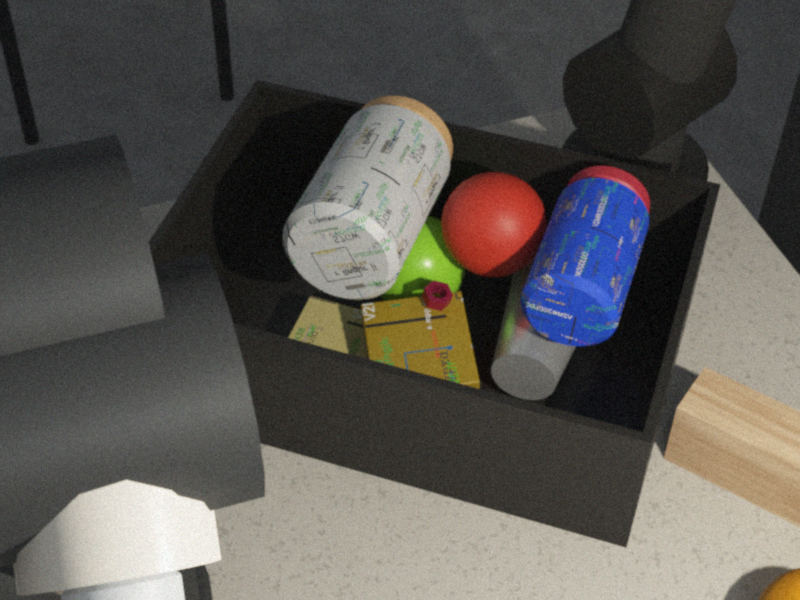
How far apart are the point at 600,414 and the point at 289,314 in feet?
0.852

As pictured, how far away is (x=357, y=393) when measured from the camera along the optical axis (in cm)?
93.6

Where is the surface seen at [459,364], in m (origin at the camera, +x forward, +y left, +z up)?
(1.000, -0.043, -0.047)

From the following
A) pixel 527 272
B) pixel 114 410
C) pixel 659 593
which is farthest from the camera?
pixel 527 272

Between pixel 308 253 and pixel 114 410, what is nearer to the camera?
pixel 114 410

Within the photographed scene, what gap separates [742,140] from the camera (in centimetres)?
260.9

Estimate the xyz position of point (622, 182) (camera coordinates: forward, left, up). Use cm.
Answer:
(102.1, -16.5, 8.7)

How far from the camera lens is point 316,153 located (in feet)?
3.765

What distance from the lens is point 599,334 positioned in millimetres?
968

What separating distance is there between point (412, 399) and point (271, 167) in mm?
335

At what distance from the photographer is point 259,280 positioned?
1127mm

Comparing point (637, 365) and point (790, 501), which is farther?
point (637, 365)

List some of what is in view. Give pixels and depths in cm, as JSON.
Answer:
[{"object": "jar", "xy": [587, 257], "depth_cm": 95.7}, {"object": "nut", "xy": [440, 290], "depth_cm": 103.2}]

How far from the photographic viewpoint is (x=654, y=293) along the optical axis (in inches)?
44.23

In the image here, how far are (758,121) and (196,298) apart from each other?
226.6 centimetres

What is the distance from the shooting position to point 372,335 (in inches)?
40.06

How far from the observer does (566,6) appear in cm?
290.1

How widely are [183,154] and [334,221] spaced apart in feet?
5.451
